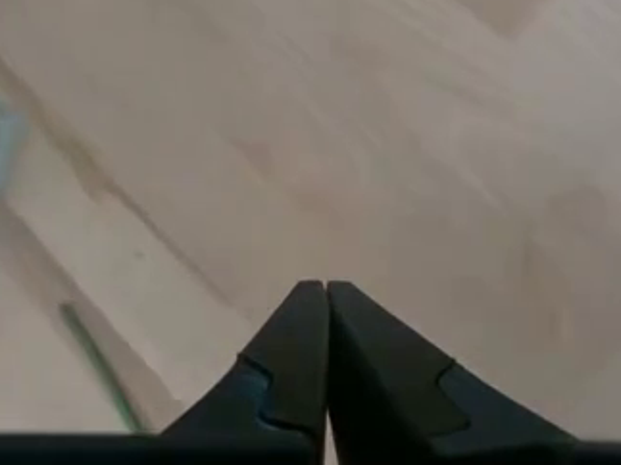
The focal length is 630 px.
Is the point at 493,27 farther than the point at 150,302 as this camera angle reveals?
No

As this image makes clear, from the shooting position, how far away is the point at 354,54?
228 mm

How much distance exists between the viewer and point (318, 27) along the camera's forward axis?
23.2 cm

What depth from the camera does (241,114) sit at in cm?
24.4

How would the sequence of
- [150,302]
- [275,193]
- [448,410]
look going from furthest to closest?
[150,302]
[275,193]
[448,410]

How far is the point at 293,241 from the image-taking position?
0.785ft

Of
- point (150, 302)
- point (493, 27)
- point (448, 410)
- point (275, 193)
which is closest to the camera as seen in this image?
point (448, 410)

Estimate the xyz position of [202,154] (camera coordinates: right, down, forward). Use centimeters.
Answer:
(-4.4, -3.2, 25.0)

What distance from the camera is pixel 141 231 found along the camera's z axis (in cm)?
26.1

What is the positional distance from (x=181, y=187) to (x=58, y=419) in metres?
0.123

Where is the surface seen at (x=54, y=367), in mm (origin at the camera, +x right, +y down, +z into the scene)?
(-117, 62, 279)

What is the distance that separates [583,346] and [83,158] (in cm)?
21.1

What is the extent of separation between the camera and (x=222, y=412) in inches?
2.43

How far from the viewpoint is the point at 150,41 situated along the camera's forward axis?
0.841 feet

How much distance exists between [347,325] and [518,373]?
0.148m

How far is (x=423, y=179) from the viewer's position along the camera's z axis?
223mm

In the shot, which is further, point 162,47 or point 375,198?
point 162,47

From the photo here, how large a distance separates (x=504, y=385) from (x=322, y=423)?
0.170 metres

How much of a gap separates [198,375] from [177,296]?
0.033 m

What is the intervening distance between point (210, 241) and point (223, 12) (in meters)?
0.093

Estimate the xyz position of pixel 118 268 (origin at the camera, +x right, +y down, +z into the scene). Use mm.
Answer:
(-84, 15, 266)

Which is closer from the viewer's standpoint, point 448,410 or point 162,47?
point 448,410

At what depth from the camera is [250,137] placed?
0.797ft
